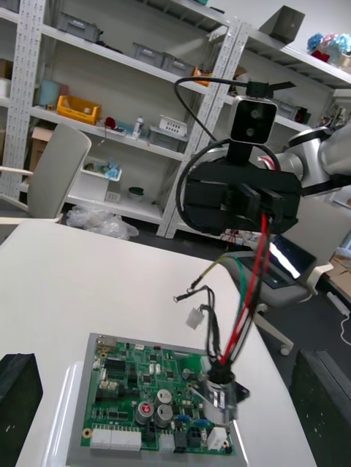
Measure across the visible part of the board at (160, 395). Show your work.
Physical size ~ 13.5 cm
Edges: (157, 450), (164, 348)
Size in the image = sqrt((164 - 157)**2 + (450 - 348)**2) = 102 px
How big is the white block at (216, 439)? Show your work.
Physical size ~ 2.5 cm
Edges: (211, 448), (223, 427)
Size in the image = sqrt((223 - 211)**2 + (448 - 427)**2) = 24 px
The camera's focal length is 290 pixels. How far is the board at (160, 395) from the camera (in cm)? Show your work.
Depth = focal length * physical size / size in the image = 290 * 13.5 / 102 = 38.4 cm
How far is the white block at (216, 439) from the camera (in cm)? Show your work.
Depth = focal length * physical size / size in the image = 290 * 2.5 / 24 = 30.2 cm
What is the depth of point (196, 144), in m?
2.615
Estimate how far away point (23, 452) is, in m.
0.381
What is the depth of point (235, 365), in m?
0.652
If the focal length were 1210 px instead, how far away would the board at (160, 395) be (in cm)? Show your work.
Depth = focal length * physical size / size in the image = 1210 * 13.5 / 102 = 160.1 cm
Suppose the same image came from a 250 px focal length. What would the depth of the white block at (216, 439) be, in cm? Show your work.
Depth = focal length * physical size / size in the image = 250 * 2.5 / 24 = 26.0 cm
